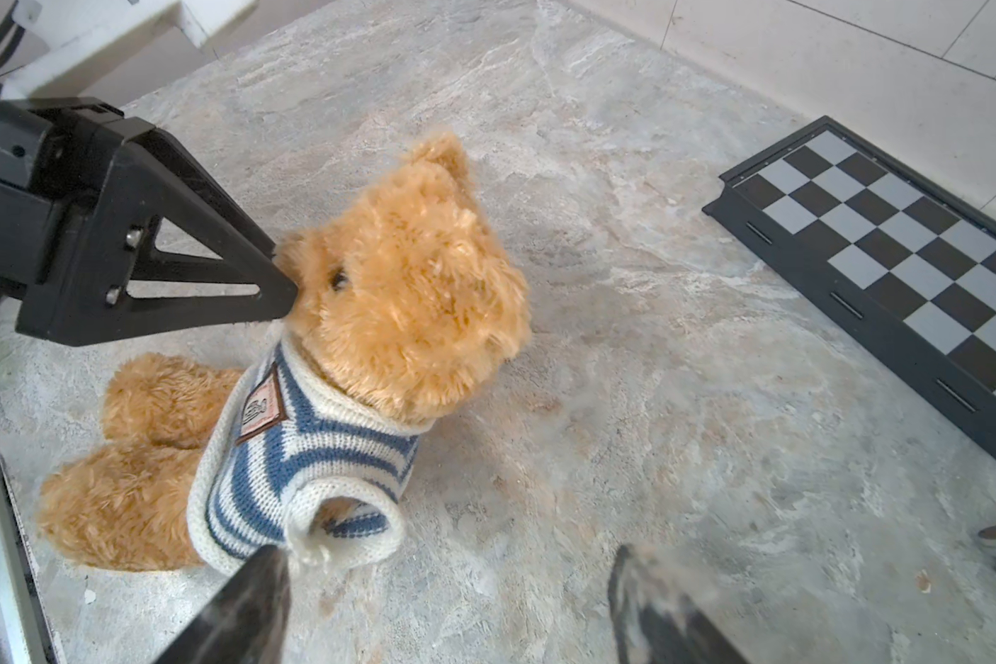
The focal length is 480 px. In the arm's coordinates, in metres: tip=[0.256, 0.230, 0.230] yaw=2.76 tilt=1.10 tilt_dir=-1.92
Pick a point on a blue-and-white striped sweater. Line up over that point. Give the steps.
Blue-and-white striped sweater: pixel (292, 453)
Where the gripper would land: (457, 639)
Gap right in the image ≈ -0.064 m
Gap up in the image ≈ 0.055 m
Image right, in the arm's axes = (cos(yaw), sin(yaw)) = (cos(2.76), sin(2.76)) = (-0.928, 0.372)
Image up, in the arm's axes = (-sin(yaw), cos(yaw)) = (-0.372, -0.928)
Move = gap right * image right + gap up * image up = -0.064 * (-0.928, 0.372) + 0.055 * (-0.372, -0.928) = (0.039, -0.075) m
Goal = tip + move = (0.256, 0.230) + (0.039, -0.075) = (0.295, 0.155) m
Length of the move = sqrt(0.039^2 + (-0.075)^2) = 0.085 m
Lined up before the move (within 0.02 m)? 0.085 >= 0.02, so no
